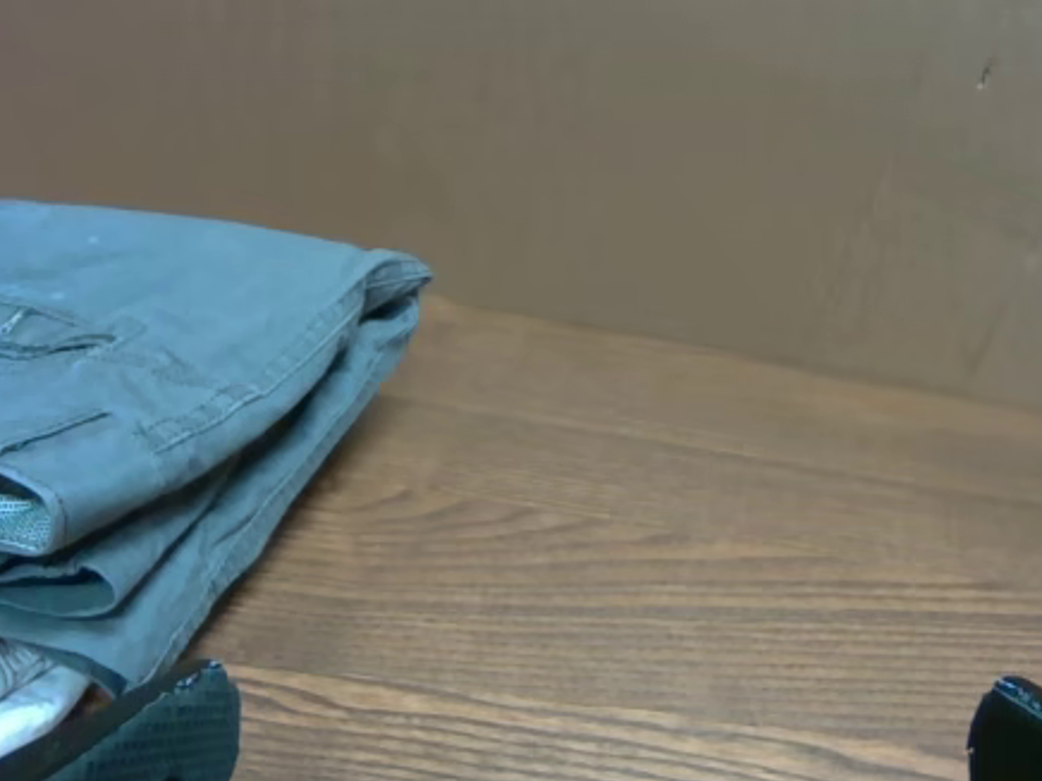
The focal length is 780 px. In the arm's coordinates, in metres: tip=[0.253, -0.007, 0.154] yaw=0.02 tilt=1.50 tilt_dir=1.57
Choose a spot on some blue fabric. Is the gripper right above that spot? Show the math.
Blue fabric: at (118, 366)
Going straight down, the gripper lands: below the image
Error right in the image ≈ -0.163 m
Error up in the image ≈ 0.186 m
Image right, in the arm's axes = (cos(yaw), sin(yaw)) = (cos(0.02), sin(0.02)) = (1.000, 0.020)
Image up, in the arm's axes = (-sin(yaw), cos(yaw)) = (-0.020, 1.000)
Move = error right × image right + error up × image up = -0.163 × (1.000, 0.020) + 0.186 × (-0.020, 1.000) = (-0.167, 0.183) m
New position = tip + move = (0.253, -0.007) + (-0.167, 0.183) = (0.086, 0.176) m
Distance to move = √((-0.167)² + 0.183²) = 0.248 m
Lined up (within 0.02 m)? 0.248 ≥ 0.02, so no
